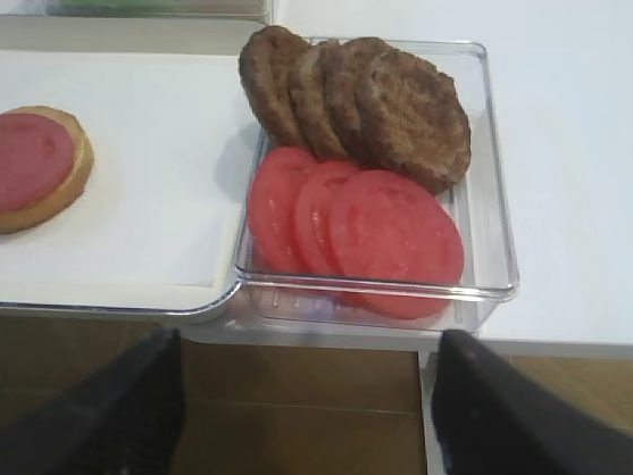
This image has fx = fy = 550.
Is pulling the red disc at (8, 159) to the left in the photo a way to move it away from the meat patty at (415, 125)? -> yes
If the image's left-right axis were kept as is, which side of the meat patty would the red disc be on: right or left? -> left
